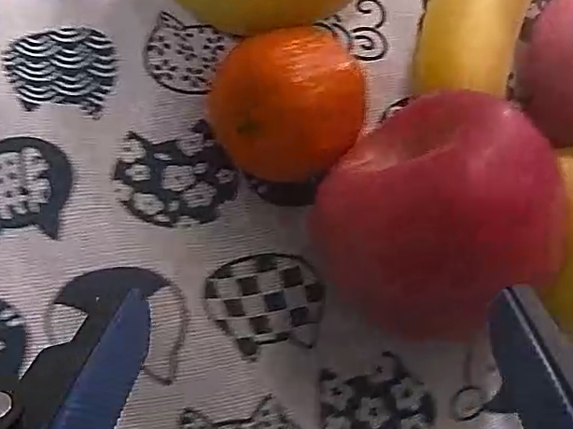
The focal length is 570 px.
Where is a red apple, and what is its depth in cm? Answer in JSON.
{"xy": [441, 211], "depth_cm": 13.3}
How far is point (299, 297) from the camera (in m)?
0.18
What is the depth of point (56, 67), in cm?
18.0
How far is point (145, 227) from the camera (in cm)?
17.0
